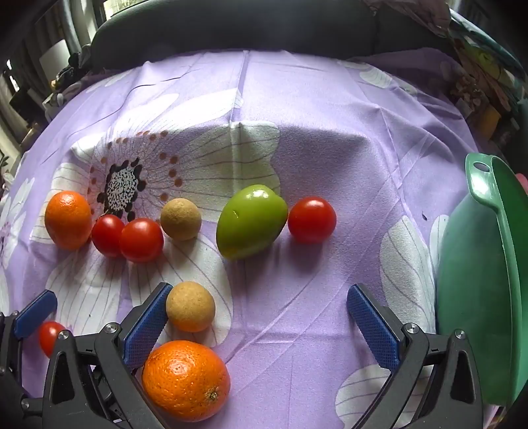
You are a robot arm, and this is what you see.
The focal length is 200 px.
The purple sheet seen at (358, 136) and the orange seen at (185, 379): which is further from the camera? -> the purple sheet
Check whether the width of the smooth green fruit seen at (253, 218) is under 20 mm. (Y/N) -> N
Please report the distance between the lens and the smooth green fruit seen at (253, 218). Report lengths in millimeters. -> 99 mm
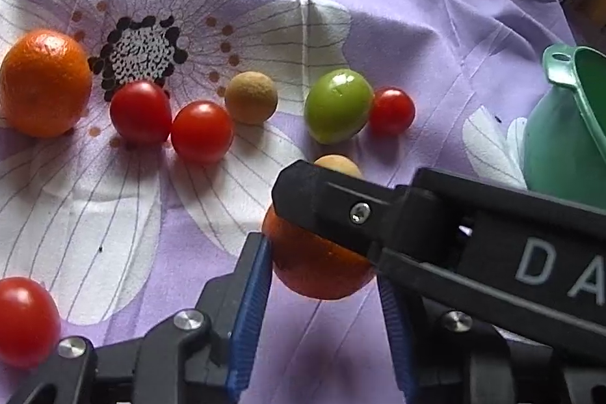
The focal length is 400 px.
The smooth green fruit seen at (338, 103) and the orange seen at (45, 76): which is further from the camera? -> the smooth green fruit
